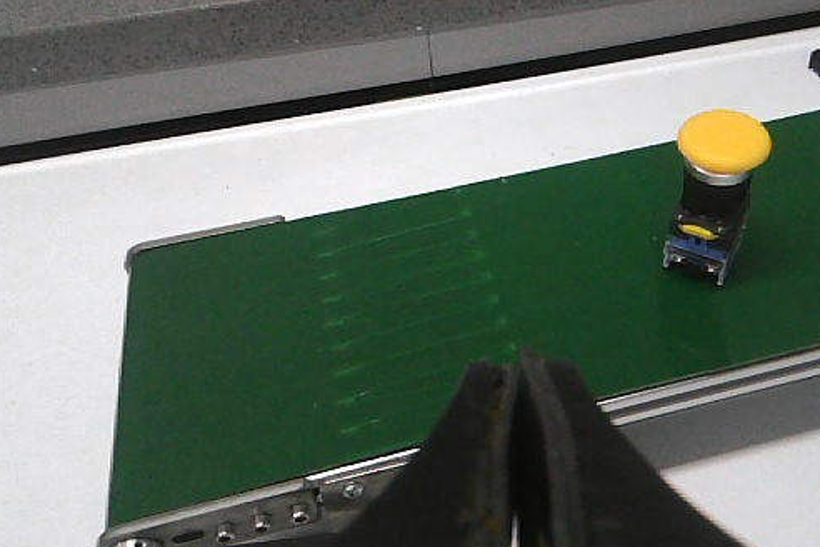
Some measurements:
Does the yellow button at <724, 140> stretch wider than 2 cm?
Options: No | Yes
Yes
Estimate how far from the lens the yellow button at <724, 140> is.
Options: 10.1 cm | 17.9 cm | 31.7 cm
31.7 cm
